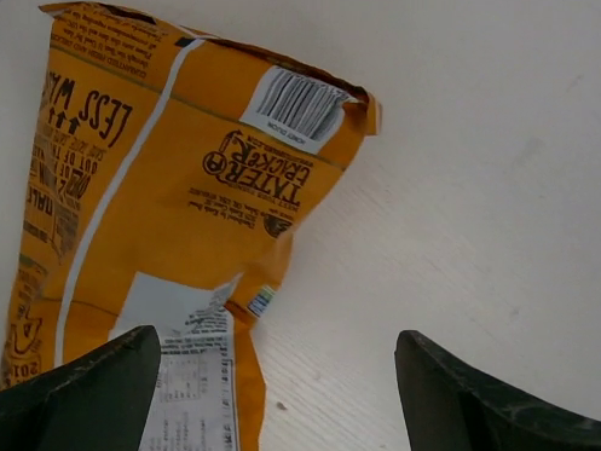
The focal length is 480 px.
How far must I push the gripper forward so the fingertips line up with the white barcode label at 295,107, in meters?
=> 0.088m
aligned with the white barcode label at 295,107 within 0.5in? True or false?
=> False
